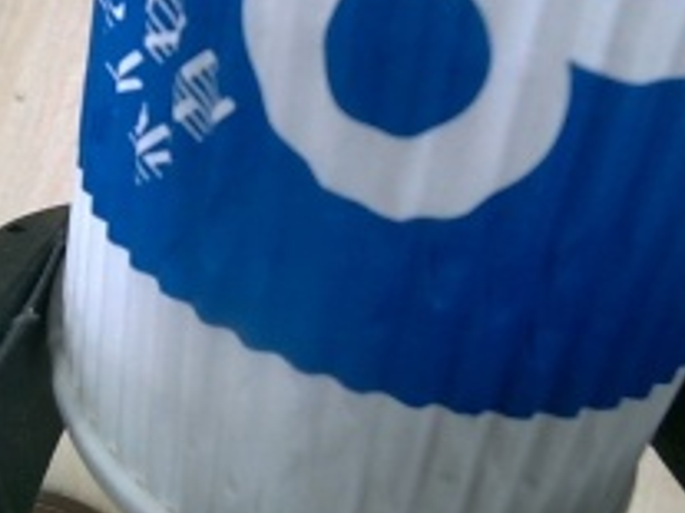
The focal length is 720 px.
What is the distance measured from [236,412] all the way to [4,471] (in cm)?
2.5

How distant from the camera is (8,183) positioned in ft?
0.74

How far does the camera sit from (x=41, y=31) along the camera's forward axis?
22.9 centimetres

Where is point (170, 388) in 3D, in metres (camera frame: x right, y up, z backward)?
(-0.015, -0.011, -0.060)

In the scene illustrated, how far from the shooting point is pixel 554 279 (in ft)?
0.18

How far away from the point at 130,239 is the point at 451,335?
2.6 centimetres

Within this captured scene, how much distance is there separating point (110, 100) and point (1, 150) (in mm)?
196

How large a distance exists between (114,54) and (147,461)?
0.04 m

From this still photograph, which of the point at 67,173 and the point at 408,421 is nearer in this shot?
the point at 408,421

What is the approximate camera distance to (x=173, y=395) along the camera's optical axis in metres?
0.06

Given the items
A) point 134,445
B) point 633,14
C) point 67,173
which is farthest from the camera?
point 67,173

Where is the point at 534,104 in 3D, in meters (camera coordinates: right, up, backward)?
(0.012, 0.010, -0.047)

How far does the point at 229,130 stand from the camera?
50 mm

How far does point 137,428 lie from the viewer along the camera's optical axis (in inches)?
2.52

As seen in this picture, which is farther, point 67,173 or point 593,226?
point 67,173

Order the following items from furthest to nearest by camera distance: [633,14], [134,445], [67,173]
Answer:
[67,173], [134,445], [633,14]

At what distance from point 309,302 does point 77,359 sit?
0.094 feet

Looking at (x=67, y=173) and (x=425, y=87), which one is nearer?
(x=425, y=87)

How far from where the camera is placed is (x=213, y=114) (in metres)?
0.05

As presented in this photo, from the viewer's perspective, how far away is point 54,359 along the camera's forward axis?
75mm

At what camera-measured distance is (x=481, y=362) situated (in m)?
0.06

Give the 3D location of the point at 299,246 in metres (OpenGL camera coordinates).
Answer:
(-0.003, 0.001, -0.053)
